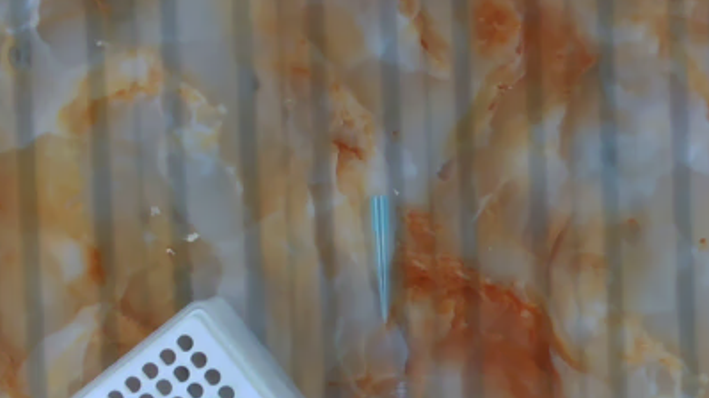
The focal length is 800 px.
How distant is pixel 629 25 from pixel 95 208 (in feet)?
1.026

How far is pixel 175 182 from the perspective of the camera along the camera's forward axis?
1.481ft

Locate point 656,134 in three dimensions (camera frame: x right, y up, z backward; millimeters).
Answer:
(168, 36, -440)

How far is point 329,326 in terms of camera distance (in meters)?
0.448

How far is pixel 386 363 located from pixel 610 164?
167mm

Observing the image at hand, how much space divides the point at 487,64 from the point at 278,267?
0.162 meters

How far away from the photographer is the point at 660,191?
1.442 ft

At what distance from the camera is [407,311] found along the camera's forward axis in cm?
44.6

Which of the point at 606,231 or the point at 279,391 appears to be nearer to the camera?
the point at 279,391

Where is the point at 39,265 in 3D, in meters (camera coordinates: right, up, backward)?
(-0.172, -0.037, -0.455)

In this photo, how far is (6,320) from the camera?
1.494 feet

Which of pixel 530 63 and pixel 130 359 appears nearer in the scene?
pixel 130 359

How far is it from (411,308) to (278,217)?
90 millimetres

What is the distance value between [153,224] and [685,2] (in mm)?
319

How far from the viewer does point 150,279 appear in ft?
1.483

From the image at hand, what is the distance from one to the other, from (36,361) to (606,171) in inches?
13.10

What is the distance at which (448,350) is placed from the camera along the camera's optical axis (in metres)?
0.445

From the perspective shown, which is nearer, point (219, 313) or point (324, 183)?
point (219, 313)

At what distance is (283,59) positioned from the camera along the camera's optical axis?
0.449 metres

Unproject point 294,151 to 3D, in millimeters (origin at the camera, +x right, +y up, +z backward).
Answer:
(-33, 26, -449)

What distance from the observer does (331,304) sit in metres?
0.448
